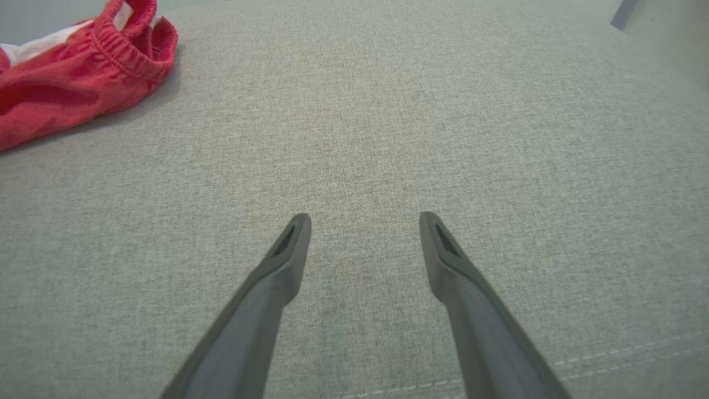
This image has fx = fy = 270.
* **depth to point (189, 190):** 15 centimeters.
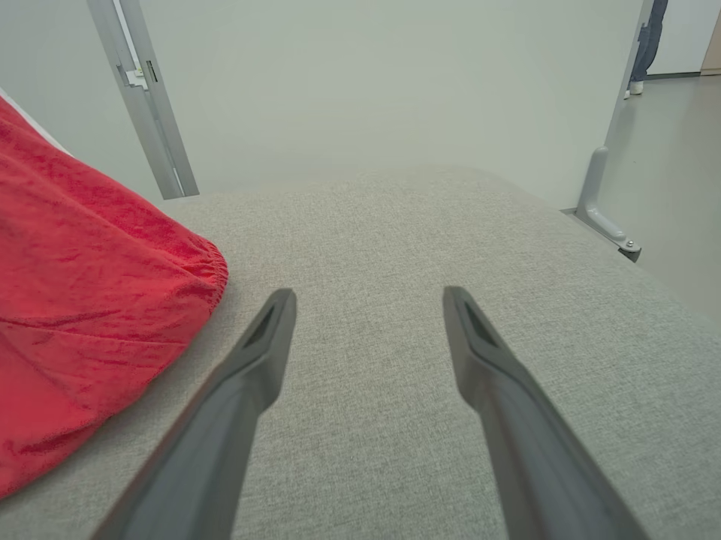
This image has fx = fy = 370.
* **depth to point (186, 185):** 72 centimeters.
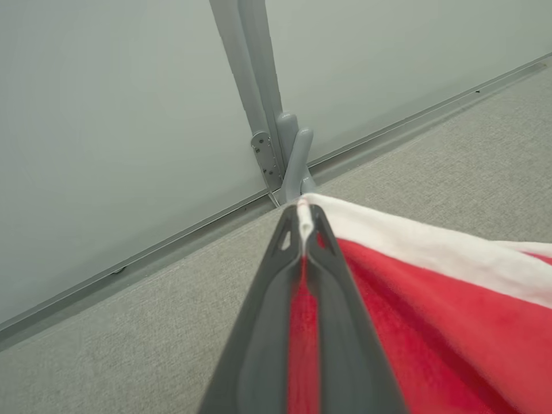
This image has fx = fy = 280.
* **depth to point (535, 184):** 20 centimeters.
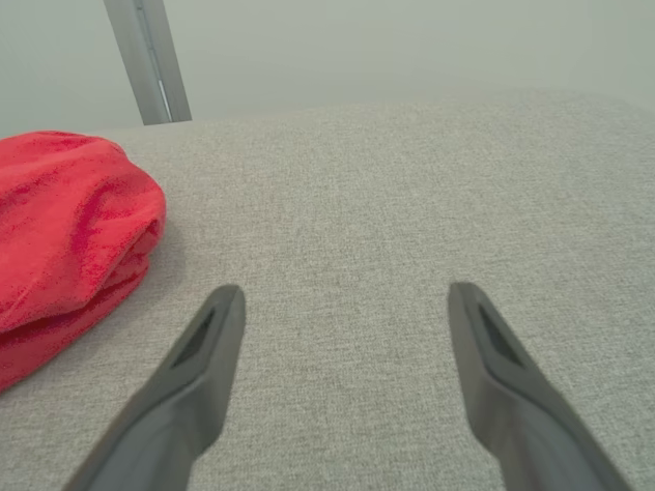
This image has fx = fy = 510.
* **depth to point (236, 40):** 68 centimeters.
